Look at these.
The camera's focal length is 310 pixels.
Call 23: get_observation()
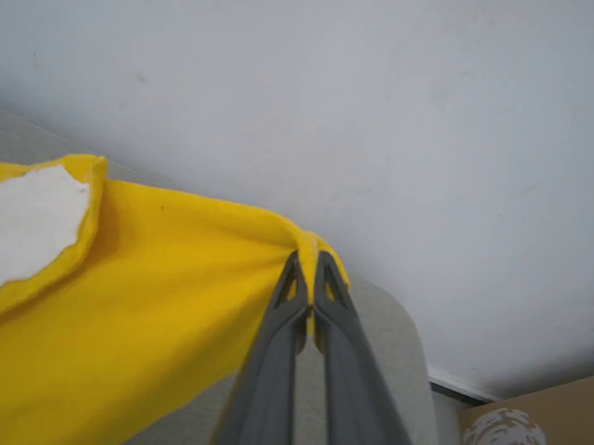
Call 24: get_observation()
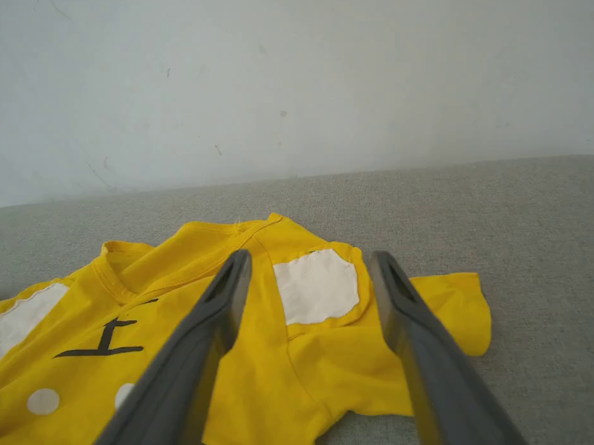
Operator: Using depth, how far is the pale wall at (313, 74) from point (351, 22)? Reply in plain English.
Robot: The 3D distance between the pale wall at (313, 74) and point (351, 22) comes to 0.078 m.
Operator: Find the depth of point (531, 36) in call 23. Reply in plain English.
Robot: The distance between the lens and point (531, 36) in call 23 is 0.256 m.
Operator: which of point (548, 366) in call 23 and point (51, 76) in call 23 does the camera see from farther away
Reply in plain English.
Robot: Out of point (548, 366) in call 23 and point (51, 76) in call 23, the one further from the camera is point (548, 366) in call 23.
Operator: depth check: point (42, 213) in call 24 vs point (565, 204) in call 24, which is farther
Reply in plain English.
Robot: Looking at point (42, 213) in call 24 and point (565, 204) in call 24, the one further back is point (42, 213) in call 24.
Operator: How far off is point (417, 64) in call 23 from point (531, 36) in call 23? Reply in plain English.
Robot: The actual distance between point (531, 36) in call 23 and point (417, 64) in call 23 is close to 0.098 m.
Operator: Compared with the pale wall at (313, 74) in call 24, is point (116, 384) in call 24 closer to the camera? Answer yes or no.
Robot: yes
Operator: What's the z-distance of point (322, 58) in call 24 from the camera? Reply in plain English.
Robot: The depth at point (322, 58) in call 24 is 0.406 m.
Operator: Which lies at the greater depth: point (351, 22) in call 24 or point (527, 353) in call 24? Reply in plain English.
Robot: Measured from the camera, the farther of point (351, 22) in call 24 and point (527, 353) in call 24 is point (351, 22) in call 24.
